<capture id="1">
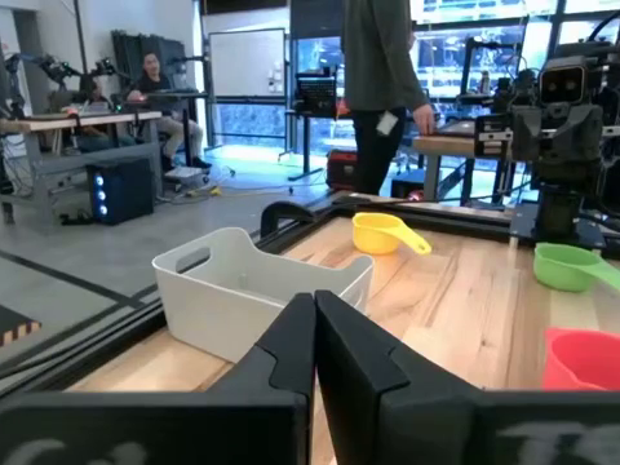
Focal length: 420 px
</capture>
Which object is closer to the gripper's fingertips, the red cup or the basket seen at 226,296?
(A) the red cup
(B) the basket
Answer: (B) the basket
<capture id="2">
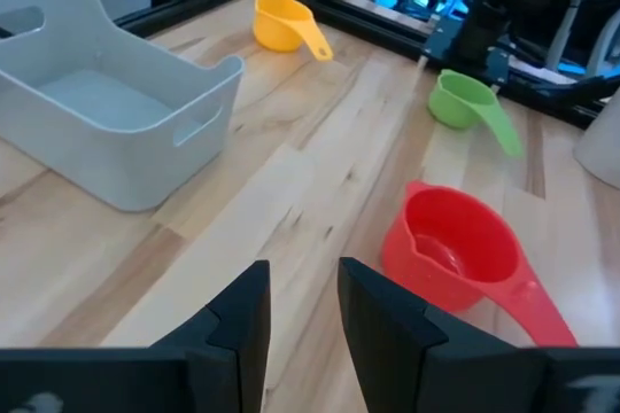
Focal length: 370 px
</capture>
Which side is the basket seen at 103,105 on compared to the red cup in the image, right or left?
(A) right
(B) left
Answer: (B) left
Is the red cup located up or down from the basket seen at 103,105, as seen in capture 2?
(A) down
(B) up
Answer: (A) down
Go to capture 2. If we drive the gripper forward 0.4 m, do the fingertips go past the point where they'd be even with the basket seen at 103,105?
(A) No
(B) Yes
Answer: (B) Yes
